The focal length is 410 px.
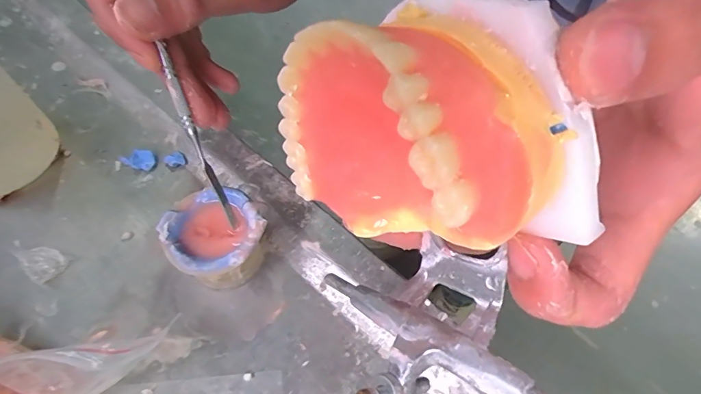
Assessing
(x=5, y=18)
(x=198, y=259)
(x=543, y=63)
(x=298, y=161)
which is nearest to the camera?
(x=543, y=63)

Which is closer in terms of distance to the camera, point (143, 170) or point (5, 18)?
point (143, 170)

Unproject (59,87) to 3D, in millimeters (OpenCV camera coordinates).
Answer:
(-195, -73, 276)

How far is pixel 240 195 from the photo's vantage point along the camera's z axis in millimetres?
206

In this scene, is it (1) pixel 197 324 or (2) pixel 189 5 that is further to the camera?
(1) pixel 197 324

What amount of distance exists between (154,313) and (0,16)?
10.82 inches

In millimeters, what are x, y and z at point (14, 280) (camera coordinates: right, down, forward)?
(-175, 44, 214)

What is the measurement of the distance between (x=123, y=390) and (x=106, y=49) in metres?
0.224

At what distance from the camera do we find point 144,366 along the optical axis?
19.7 centimetres

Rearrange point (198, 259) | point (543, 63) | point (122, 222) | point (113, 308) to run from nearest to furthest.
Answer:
point (543, 63) < point (198, 259) < point (113, 308) < point (122, 222)

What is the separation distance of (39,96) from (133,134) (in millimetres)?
77

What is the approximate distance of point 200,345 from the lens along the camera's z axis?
0.204 meters

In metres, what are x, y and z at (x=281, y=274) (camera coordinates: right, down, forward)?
(-0.037, 0.042, 0.223)

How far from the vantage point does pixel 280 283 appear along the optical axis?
0.724 feet

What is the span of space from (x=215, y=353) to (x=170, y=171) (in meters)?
0.113

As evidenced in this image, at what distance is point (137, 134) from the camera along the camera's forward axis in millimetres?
263

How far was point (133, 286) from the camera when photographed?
0.217m

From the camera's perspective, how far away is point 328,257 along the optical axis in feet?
0.730

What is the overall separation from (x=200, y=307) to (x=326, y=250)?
0.071 metres

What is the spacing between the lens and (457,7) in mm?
94

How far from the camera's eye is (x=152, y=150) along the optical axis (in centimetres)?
25.1

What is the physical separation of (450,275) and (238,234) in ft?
0.355

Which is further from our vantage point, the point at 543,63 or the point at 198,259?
the point at 198,259
